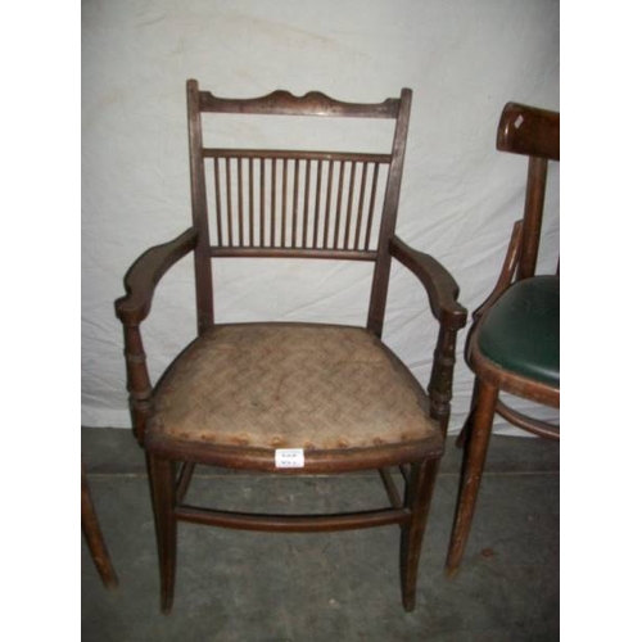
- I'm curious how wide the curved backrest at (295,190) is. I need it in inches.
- 16.1 inches.
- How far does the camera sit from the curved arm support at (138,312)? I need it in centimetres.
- 106.2 centimetres.
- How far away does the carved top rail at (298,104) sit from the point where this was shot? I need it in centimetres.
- 127.6 centimetres.
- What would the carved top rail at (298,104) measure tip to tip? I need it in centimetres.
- 36.3 centimetres.
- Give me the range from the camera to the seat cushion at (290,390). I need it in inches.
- 47.2 inches.
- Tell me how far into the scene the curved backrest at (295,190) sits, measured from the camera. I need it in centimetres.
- 133.5 centimetres.
